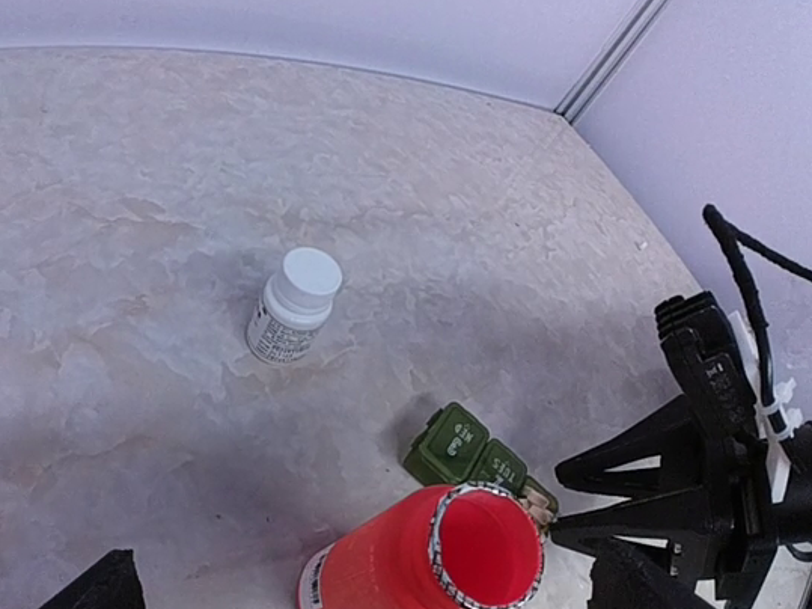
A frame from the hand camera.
If sunlight bounced off a mirror at the red pill bottle @ (437, 570) and landed on the small white bottle @ (296, 299), which way in the frame would the reflected light travel, right or left?

left

Suppose a detector swapped the horizontal pixel positions of the red pill bottle @ (437, 570) and the small white bottle @ (296, 299), with x growing rightward. Would the x-value it gives the small white bottle @ (296, 299) be too large or too small?

too large

Zoomed in at the top of this image and scrolling down, which of the small white bottle @ (296, 299) or the red pill bottle @ (437, 570) comes into view first?

the small white bottle

If the camera fired its flash, would the small white bottle @ (296, 299) catch more of that light than the red pill bottle @ (437, 570)?

no

If a sonar at the camera pinged, whose echo would come back last, the red pill bottle @ (437, 570) or the small white bottle @ (296, 299)?

the small white bottle

